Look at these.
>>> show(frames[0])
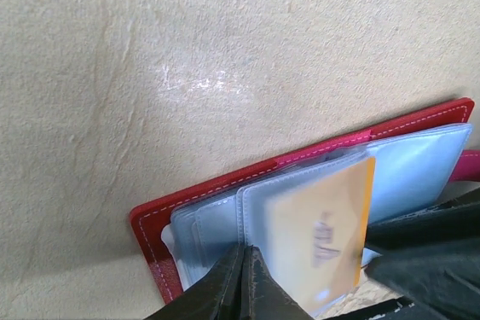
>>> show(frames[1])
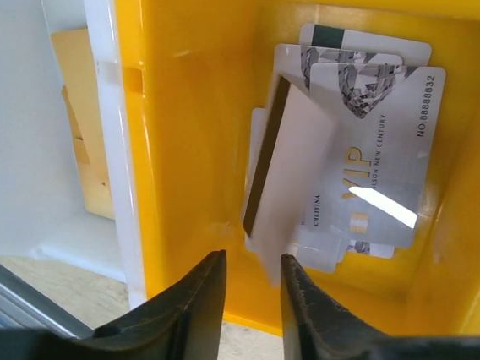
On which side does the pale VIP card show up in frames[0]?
Right
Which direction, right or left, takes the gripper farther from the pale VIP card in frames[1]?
Left
